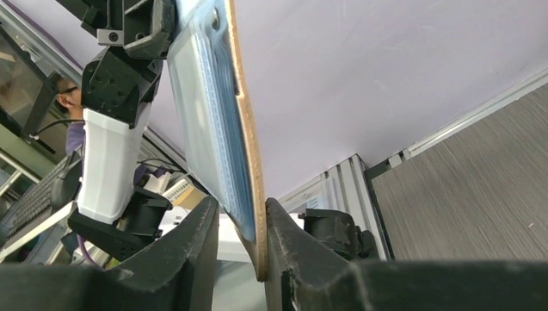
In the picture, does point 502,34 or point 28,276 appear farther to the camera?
point 502,34

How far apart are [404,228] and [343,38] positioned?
0.329 m

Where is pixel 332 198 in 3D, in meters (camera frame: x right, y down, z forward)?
(0.112, 0.084, 0.737)

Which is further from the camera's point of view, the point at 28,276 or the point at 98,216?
the point at 98,216

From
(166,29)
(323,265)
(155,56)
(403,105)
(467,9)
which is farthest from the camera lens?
(403,105)

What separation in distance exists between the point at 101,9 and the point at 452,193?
1.690ft

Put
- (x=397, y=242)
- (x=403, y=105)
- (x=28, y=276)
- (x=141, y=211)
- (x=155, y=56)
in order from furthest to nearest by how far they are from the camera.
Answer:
(x=403, y=105), (x=397, y=242), (x=141, y=211), (x=155, y=56), (x=28, y=276)

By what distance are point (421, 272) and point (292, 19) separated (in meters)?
0.644

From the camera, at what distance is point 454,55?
66.5 cm

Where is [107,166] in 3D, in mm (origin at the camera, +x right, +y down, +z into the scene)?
(-187, 13, 405)

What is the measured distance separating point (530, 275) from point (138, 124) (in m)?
0.378

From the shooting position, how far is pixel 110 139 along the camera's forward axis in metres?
0.379

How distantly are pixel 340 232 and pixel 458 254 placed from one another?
15.9 cm

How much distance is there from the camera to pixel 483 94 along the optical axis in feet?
2.313

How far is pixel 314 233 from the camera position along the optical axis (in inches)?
18.73

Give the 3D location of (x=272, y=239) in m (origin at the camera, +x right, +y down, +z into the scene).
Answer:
(-0.001, 0.023, 0.103)

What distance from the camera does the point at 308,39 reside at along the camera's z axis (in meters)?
0.652

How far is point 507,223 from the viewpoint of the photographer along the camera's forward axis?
1.573 feet

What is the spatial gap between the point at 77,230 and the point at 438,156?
21.89 inches

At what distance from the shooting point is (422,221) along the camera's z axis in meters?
0.564

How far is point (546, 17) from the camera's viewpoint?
626 mm

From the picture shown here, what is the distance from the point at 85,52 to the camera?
0.661 m
